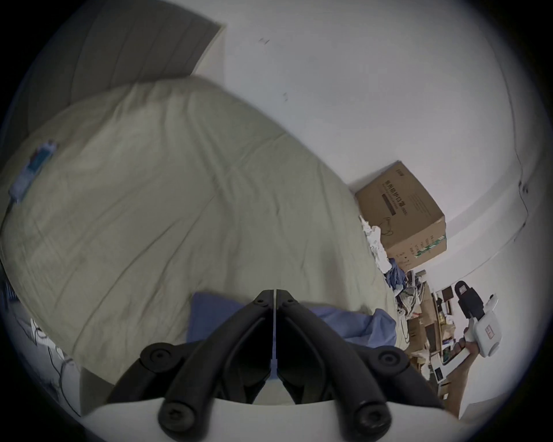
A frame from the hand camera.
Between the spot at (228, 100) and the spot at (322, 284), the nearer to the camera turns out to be the spot at (322, 284).
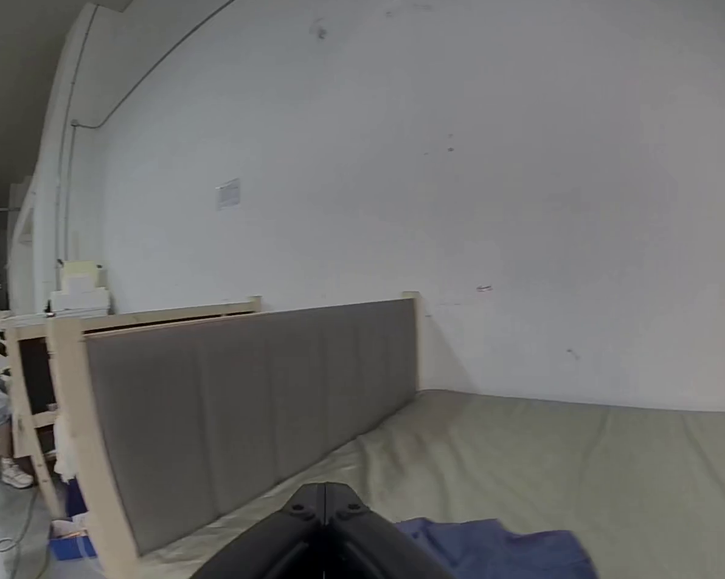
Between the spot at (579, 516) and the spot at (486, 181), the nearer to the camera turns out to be the spot at (579, 516).
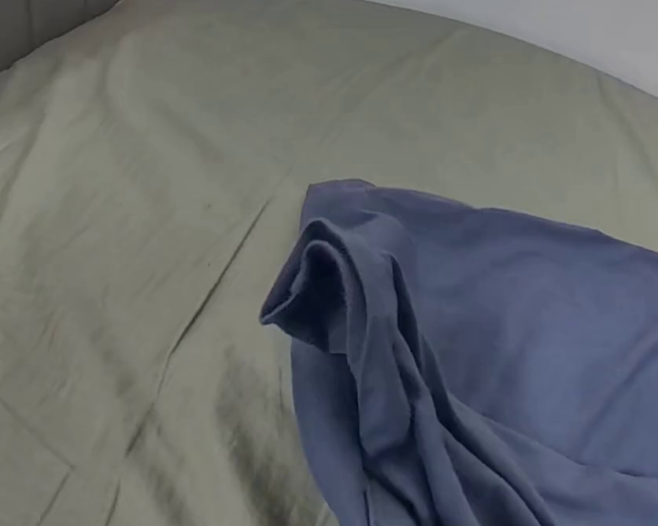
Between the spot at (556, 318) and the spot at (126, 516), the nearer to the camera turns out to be the spot at (126, 516).
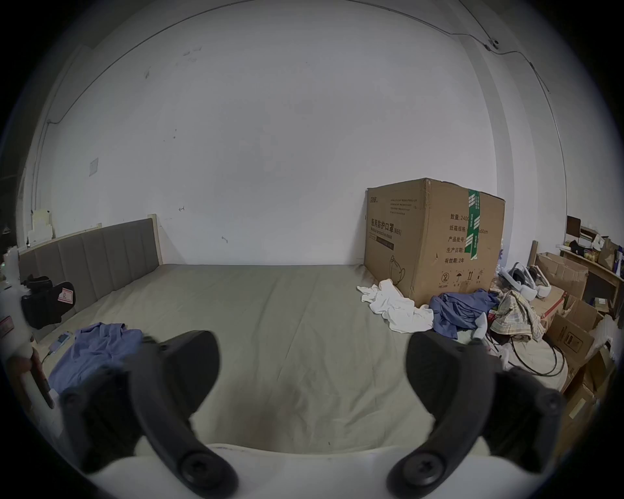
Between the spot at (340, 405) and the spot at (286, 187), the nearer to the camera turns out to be the spot at (340, 405).
